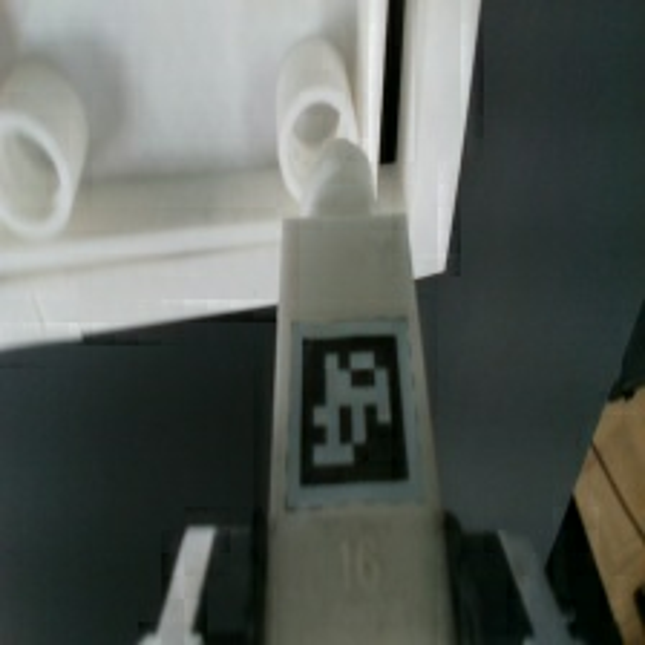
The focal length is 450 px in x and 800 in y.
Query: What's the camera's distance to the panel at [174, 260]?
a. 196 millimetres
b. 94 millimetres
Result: a
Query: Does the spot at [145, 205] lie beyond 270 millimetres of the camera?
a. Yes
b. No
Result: b
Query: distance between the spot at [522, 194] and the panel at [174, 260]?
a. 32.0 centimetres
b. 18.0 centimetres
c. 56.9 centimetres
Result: b
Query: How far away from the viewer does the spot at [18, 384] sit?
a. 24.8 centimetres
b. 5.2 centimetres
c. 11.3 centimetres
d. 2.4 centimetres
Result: a
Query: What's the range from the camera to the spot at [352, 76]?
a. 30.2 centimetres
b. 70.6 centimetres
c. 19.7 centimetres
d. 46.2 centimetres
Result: c
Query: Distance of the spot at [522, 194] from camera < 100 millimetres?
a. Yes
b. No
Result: b
